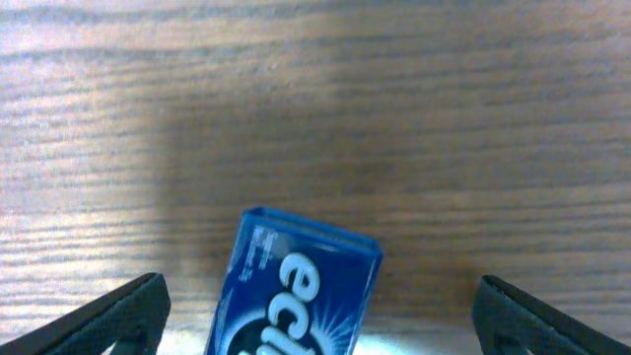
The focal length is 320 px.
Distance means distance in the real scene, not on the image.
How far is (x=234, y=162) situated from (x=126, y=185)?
0.041m

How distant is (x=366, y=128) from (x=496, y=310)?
0.063 m

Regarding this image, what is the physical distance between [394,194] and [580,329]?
0.180ft

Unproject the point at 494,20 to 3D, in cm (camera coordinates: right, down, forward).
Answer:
(5.5, -5.0, 9.9)

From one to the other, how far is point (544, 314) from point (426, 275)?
1.45 inches

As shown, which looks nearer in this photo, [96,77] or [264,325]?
[264,325]

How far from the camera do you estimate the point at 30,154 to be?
0.118m

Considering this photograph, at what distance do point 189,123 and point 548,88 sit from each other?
0.117 metres

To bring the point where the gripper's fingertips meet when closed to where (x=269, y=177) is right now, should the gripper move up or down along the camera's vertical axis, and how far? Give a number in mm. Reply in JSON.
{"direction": "up", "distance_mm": 34}

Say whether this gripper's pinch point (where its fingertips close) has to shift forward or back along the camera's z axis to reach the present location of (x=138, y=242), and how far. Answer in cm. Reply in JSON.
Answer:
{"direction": "forward", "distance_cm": 1.8}

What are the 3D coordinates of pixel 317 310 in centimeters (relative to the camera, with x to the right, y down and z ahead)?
(0.0, 3.4, 8.2)

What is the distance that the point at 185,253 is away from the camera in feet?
0.367

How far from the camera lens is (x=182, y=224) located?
4.40 inches

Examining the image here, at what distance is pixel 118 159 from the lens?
0.374 feet

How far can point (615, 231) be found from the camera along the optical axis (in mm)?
97

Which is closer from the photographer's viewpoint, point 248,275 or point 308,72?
point 248,275

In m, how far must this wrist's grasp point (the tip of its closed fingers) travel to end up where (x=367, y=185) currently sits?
0.037

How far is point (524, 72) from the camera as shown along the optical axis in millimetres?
99

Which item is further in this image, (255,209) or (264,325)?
(255,209)

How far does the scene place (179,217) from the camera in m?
0.112

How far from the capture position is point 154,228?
113 millimetres

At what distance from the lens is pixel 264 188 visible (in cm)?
10.8

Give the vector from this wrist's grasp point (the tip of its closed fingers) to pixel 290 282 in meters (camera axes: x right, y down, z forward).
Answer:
(-0.006, -0.007, -0.012)

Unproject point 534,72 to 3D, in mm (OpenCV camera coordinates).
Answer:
(67, -33, 98)

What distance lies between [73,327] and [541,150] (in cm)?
12.9
